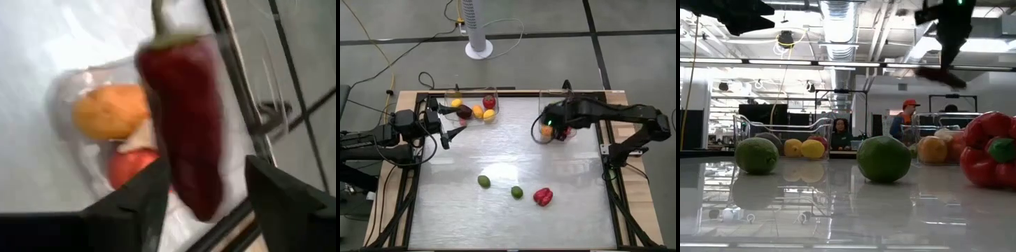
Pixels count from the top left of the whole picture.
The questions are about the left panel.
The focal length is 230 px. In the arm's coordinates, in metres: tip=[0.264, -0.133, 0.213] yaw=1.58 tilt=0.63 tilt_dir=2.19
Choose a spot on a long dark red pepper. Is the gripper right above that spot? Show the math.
Long dark red pepper: pixel (185, 120)
Going straight down, the gripper lands at: (207, 166)
Error right in the picture: about -0.014 m
Error up in the picture: about 0.023 m
Picture right, in the arm's axes = (cos(yaw), sin(yaw)) = (cos(1.58), sin(1.58)) = (-0.009, 1.000)
Picture up, in the arm's axes = (-sin(yaw), cos(yaw)) = (-1.000, -0.009)
Move = error right * picture right + error up * picture up = -0.014 * (-0.009, 1.000) + 0.023 * (-1.000, -0.009) = (-0.023, -0.014) m
Target = tip + move = (0.264, -0.133) + (-0.023, -0.014) = (0.241, -0.147) m
Length of the move = sqrt((-0.023)^2 + (-0.014)^2) = 0.027 m
Lined up (within 0.02 m)? 0.027 >= 0.02, so no
